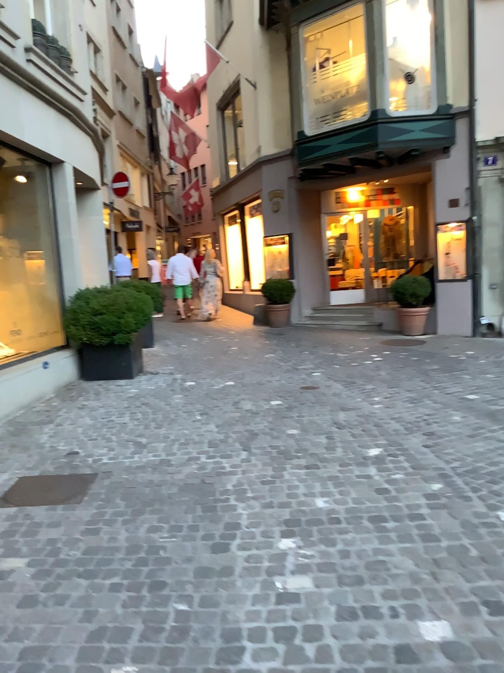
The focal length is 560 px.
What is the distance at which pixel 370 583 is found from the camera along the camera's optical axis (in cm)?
227

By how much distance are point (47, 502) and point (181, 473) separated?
0.82 m

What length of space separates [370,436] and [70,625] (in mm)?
2711

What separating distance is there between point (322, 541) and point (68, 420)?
297 cm

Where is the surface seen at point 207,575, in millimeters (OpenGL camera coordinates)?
(-187, -1058, -2396)

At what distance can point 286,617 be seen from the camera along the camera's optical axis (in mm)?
2066

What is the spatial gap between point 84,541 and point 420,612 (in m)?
1.59

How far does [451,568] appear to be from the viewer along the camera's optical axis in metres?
2.37

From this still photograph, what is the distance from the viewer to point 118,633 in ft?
6.52

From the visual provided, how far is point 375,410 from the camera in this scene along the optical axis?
16.4 feet

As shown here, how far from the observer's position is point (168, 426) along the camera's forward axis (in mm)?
4691

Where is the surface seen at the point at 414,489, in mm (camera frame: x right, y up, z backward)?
(943, -918, -3207)

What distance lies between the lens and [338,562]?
2.45 meters

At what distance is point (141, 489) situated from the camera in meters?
3.37

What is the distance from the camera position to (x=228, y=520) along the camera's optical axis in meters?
2.92

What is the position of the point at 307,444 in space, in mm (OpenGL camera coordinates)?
(417, -852, -4129)
